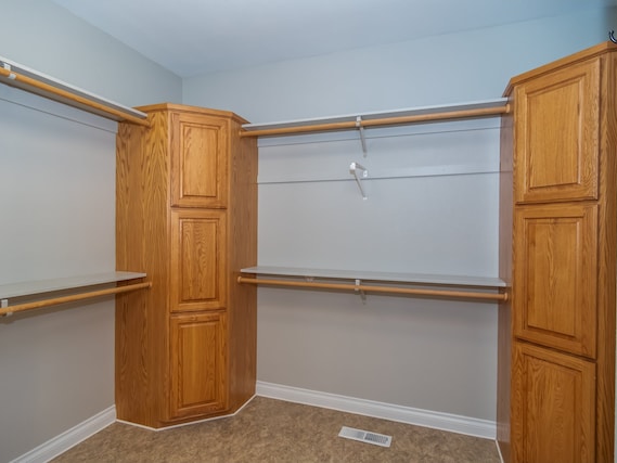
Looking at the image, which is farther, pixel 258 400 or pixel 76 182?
pixel 258 400

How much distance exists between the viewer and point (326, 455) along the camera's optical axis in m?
2.19

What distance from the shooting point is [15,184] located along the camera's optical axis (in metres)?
1.89

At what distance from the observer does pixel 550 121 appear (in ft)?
5.90

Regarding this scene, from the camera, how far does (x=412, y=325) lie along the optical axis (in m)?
2.59

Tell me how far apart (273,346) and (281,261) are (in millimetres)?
704

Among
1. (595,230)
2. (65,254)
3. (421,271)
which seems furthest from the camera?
(421,271)

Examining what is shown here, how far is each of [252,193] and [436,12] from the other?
1.76 metres

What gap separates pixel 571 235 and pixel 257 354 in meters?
2.31

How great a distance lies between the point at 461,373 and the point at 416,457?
622 mm

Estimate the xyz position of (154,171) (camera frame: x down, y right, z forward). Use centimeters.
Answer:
(-41, -105, 240)

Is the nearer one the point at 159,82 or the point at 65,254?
the point at 65,254

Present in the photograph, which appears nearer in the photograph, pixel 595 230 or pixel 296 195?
pixel 595 230

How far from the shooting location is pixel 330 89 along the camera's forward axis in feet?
9.11

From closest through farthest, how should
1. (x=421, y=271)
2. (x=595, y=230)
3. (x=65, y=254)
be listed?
1. (x=595, y=230)
2. (x=65, y=254)
3. (x=421, y=271)

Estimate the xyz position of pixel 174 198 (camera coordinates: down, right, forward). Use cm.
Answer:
(-22, -91, 239)

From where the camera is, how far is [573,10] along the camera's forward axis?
225 cm

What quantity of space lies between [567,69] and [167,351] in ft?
9.01

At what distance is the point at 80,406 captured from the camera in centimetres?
226

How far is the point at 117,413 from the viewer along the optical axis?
2.51 meters

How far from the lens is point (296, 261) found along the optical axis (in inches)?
113

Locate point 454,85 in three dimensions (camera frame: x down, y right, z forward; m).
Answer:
(-1.01, 1.00, 2.49)

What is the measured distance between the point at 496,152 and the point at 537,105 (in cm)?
55
